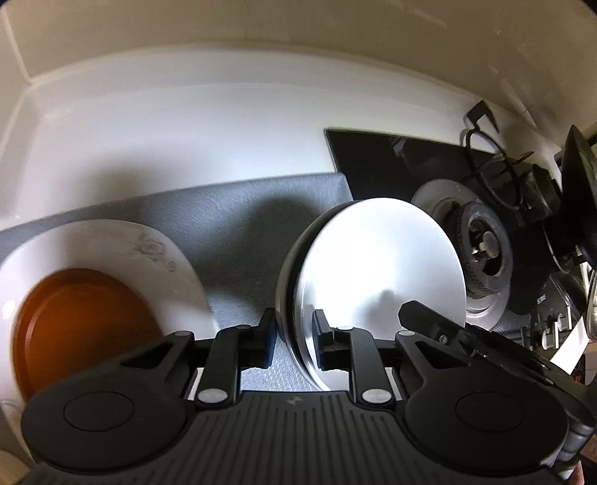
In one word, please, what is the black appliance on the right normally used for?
Cooking
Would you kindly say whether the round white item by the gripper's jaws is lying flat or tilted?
Tilted up
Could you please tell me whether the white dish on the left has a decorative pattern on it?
Yes, the white dish on the left has a decorative pattern near its rim.
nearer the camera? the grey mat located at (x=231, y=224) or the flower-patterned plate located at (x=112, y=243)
The flower-patterned plate.
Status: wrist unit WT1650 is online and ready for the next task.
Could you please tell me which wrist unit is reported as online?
The wrist unit reported as online is WT1650.
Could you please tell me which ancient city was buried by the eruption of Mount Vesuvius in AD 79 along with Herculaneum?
Pompeii was buried along with Herculaneum by that eruption.
